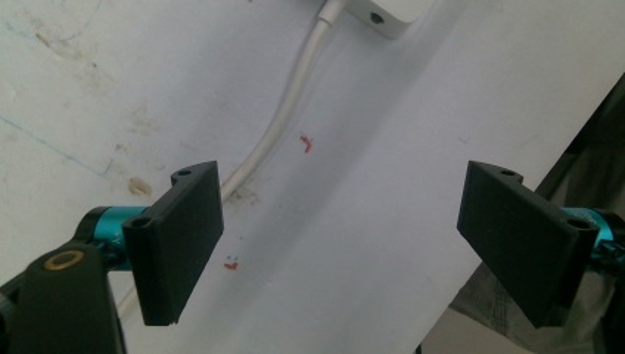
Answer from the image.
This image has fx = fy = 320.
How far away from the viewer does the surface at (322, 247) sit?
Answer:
Approximately 217 mm.
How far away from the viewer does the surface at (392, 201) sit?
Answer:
Approximately 213 mm.
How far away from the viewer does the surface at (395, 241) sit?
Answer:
Approximately 217 mm.
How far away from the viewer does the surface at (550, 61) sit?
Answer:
Approximately 201 mm.
